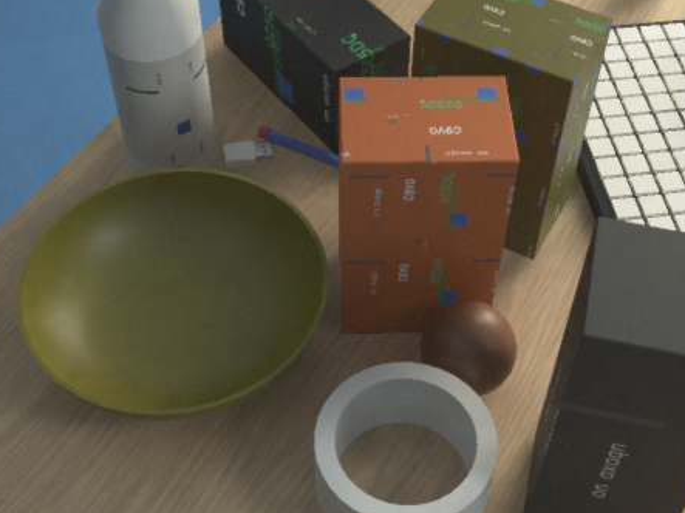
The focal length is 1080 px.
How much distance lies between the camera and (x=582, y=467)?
51.6cm

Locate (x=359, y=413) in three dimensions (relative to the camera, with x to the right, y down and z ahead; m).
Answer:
(0.010, 0.088, 0.608)

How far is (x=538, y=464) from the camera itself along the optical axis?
0.55 metres

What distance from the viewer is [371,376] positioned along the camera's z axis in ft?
1.96

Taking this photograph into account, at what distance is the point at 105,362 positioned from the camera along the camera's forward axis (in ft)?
2.14

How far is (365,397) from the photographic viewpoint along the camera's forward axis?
0.60 meters

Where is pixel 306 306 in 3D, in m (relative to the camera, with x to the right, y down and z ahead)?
(-0.021, 0.030, 0.654)

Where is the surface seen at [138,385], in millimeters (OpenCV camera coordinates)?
(-121, 76, 643)

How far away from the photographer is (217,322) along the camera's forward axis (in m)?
0.67

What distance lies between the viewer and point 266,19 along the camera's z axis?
75.5 centimetres

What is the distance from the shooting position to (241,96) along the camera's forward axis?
31.72 inches

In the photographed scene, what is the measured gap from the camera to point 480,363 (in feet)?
1.98

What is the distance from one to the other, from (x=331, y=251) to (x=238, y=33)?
200 millimetres
